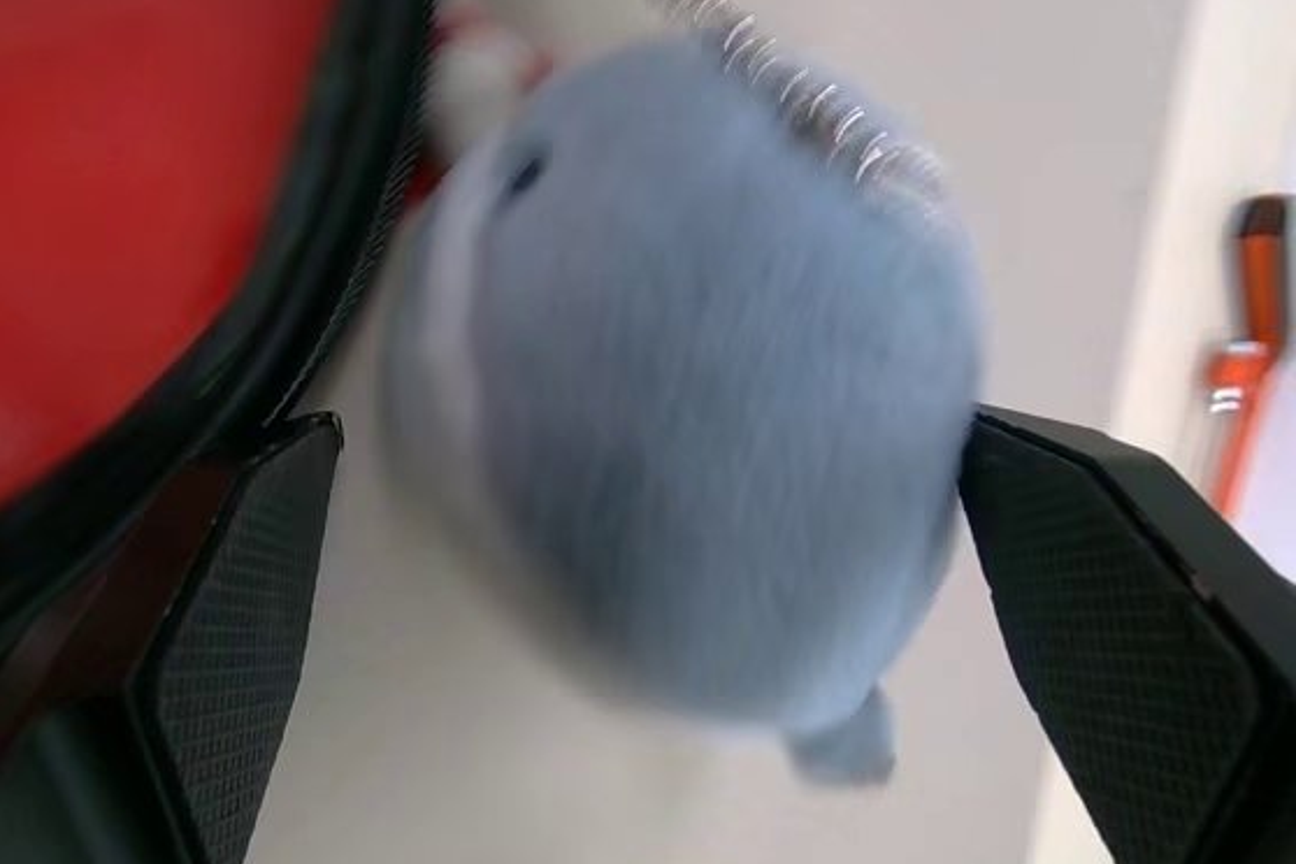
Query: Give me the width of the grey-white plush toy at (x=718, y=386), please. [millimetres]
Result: 62 mm.
